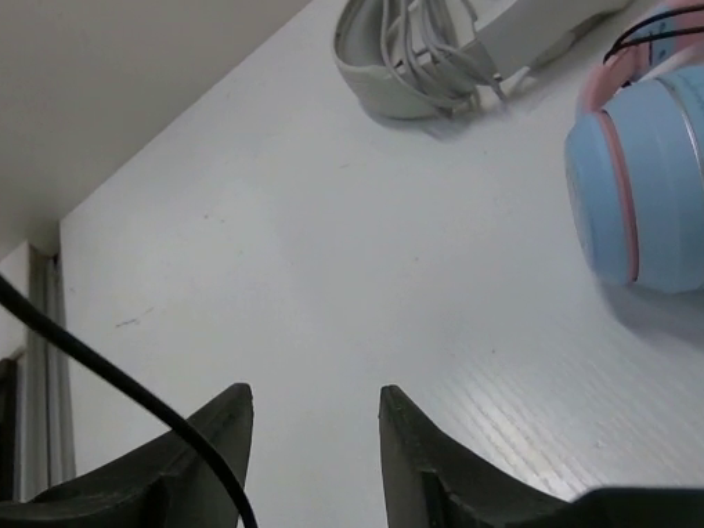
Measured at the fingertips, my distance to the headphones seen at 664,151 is 13.7 cm.
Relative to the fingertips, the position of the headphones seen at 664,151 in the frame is higher.
